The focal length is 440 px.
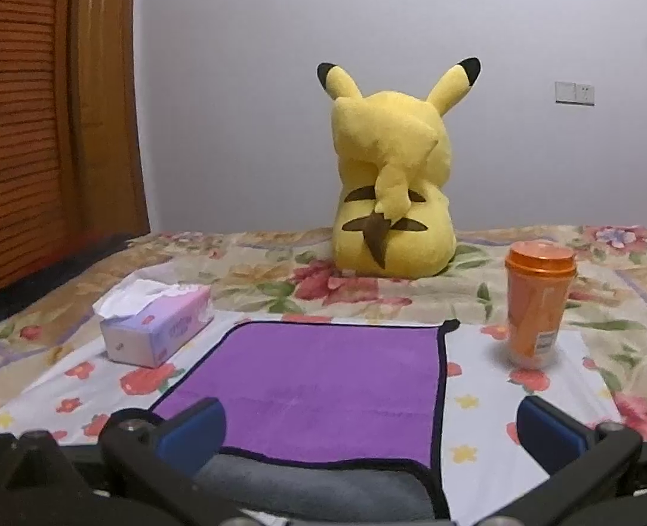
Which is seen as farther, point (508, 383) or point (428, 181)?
point (428, 181)

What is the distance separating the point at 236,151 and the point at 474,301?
1.49 metres

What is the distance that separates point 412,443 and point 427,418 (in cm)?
4.0

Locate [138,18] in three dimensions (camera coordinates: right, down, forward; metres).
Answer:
(-0.944, -1.218, 1.818)

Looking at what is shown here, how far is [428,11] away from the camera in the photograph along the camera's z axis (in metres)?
1.52

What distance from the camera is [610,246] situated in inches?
33.80

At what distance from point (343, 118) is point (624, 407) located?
2.077 feet

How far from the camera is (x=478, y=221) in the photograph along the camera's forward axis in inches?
67.96

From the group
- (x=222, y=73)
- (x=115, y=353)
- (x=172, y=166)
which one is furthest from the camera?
(x=172, y=166)

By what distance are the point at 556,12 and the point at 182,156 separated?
1741 mm

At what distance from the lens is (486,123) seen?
159.9cm

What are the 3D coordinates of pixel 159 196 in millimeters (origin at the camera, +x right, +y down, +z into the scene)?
(-813, -334, 2072)

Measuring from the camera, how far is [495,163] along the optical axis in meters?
1.64

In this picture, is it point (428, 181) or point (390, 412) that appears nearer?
point (390, 412)

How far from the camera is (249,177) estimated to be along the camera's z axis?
6.318ft

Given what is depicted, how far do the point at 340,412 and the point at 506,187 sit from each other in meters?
1.50

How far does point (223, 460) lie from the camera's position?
12.89 inches

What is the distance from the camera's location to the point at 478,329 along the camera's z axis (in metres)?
0.56

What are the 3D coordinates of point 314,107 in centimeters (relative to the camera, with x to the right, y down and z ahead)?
(-4.9, -64.6, 175.9)

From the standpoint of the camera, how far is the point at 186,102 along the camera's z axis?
74.50 inches

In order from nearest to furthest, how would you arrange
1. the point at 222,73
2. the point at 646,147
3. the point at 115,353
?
1. the point at 115,353
2. the point at 646,147
3. the point at 222,73

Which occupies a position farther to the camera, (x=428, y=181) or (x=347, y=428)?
(x=428, y=181)

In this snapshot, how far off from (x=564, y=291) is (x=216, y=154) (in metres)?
1.76
